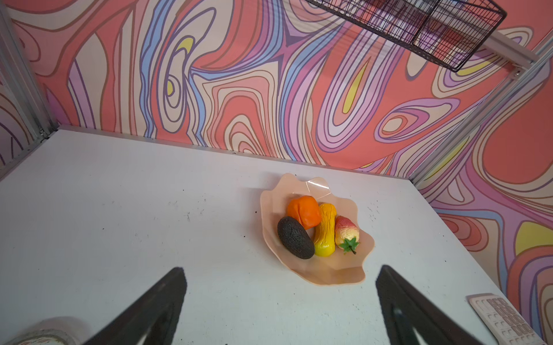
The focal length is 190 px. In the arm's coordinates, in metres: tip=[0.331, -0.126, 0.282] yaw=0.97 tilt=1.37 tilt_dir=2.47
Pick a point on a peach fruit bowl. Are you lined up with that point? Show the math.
Peach fruit bowl: pixel (329, 276)
Where the gripper would land if it went straight down: below the picture
Offset right in the picture: about 0.179 m
Offset up in the picture: about 0.121 m
Picture right, in the arm's axes = (cos(yaw), sin(yaw)) = (cos(0.97), sin(0.97)) = (0.565, 0.825)
Picture up, in the arm's axes = (-sin(yaw), cos(yaw)) = (-0.825, 0.565)
Move = offset right * picture right + offset up * picture up = 0.179 * (0.565, 0.825) + 0.121 * (-0.825, 0.565) = (0.001, 0.216) m
Target = tip + move = (0.331, -0.126) + (0.001, 0.216) = (0.332, 0.090) m
Length of the move = sqrt(0.001^2 + 0.216^2) = 0.216 m
Lined up (within 0.02 m)? 0.216 >= 0.02, so no
